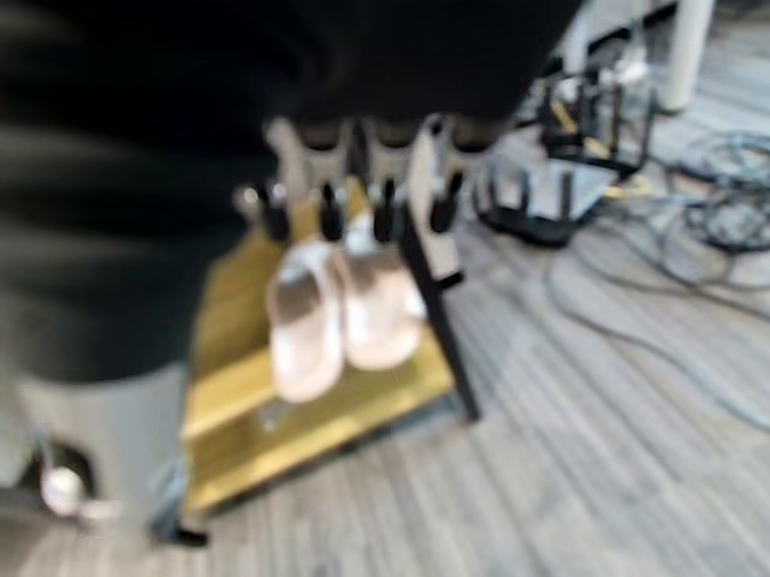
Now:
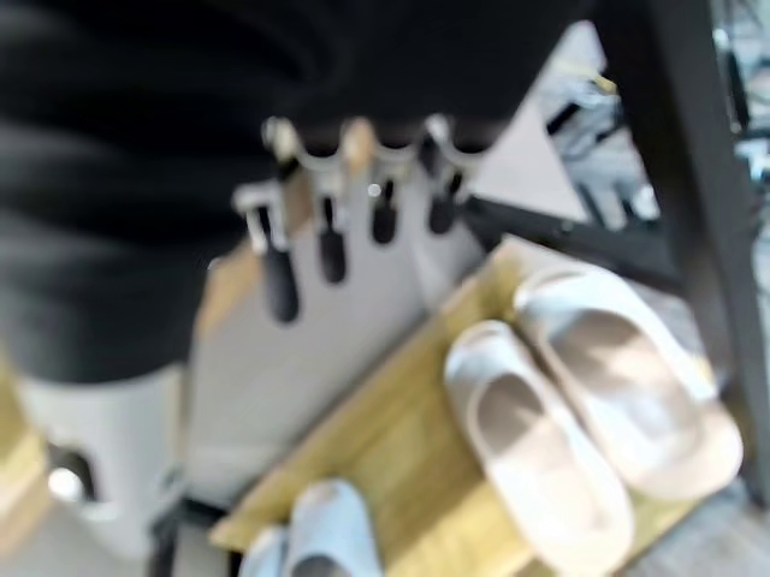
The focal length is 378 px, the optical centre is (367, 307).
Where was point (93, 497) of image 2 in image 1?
on the gripper
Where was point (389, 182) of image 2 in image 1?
on the gripper
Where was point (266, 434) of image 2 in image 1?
hidden
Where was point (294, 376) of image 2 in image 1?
hidden
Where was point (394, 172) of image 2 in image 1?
on the gripper
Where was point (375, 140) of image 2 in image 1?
on the gripper
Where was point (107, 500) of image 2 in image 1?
on the gripper
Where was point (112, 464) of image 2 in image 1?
on the gripper
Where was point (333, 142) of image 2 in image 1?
on the gripper
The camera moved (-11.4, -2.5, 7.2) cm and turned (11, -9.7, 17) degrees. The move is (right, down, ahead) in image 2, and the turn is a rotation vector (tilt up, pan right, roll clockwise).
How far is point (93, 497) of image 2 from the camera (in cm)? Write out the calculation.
Same point in image 1: it moves with the camera, so can't triangulate
Depth by eye ≈ 10.4 cm
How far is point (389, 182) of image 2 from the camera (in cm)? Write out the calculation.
Same point in image 1: it moves with the camera, so can't triangulate
Depth by eye ≈ 13.8 cm
